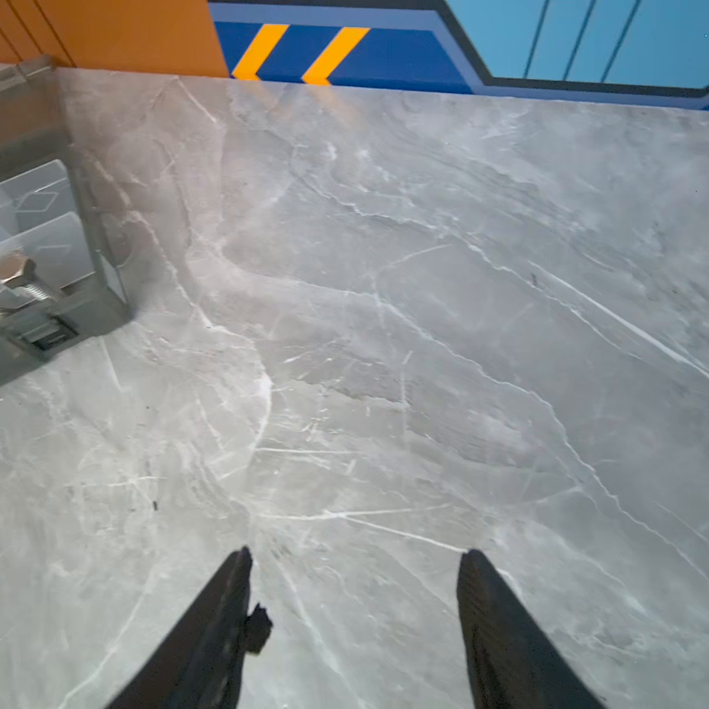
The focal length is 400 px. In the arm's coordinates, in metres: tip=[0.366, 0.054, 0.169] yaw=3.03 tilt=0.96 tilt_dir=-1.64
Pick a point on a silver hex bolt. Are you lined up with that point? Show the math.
Silver hex bolt: at (15, 269)
Where the gripper would land, going straight down: (368, 570)
Gap right in the picture ≈ -0.242 m
Gap up in the picture ≈ 0.176 m
Picture right, in the arm's axes = (cos(yaw), sin(yaw)) = (cos(3.03), sin(3.03)) = (-0.994, 0.111)
Picture up, in the arm's axes = (-sin(yaw), cos(yaw)) = (-0.111, -0.994)
Move = gap right × picture right + gap up × picture up = -0.242 × (-0.994, 0.111) + 0.176 × (-0.111, -0.994) = (0.221, -0.202) m
New position = tip + move = (0.366, 0.054) + (0.221, -0.202) = (0.587, -0.148) m
Distance to move = √(0.221² + (-0.202)²) = 0.299 m
Lined up (within 0.02 m)? 0.299 ≥ 0.02, so no
